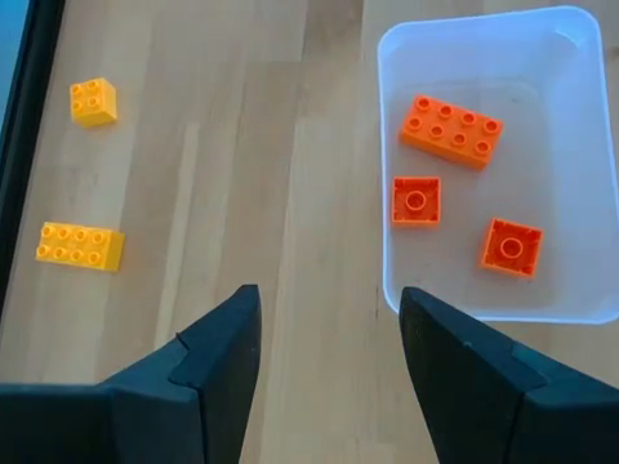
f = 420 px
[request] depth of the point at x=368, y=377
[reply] 11.6 in
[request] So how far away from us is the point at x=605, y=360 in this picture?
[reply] 10.8 in
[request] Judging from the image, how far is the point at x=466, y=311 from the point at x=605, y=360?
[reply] 3.5 in
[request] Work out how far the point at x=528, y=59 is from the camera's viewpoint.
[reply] 11.7 in
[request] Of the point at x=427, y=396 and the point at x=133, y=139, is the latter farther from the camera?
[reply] yes
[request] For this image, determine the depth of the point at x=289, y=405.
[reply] 11.7 in
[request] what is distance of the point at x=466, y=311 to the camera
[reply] 11.5 in
